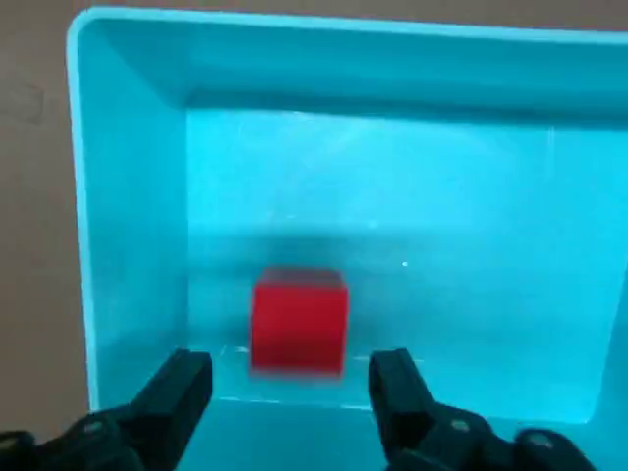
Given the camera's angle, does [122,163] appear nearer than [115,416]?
No

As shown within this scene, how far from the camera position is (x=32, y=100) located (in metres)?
0.242

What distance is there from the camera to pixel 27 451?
3.34 inches

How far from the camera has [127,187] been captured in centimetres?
18.6

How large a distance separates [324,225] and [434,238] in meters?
0.074

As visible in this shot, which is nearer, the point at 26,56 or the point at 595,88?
the point at 595,88

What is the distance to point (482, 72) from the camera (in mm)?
178

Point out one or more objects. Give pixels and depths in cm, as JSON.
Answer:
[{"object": "box", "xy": [128, 176], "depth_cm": 18.7}, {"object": "red block", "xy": [299, 322], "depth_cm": 21.5}]

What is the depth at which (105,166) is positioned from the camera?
6.65 inches

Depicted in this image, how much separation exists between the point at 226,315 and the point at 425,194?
15.9 centimetres

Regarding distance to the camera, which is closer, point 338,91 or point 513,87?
point 513,87

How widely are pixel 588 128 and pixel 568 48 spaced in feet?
0.401

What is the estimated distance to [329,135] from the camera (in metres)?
0.243

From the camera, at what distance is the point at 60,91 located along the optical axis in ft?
0.789

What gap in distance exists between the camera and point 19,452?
83mm

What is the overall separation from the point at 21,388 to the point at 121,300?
0.173 m

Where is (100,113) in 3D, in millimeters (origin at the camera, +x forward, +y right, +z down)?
(163, -93, -55)

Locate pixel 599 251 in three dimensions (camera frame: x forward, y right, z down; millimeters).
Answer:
(254, 190, 8)
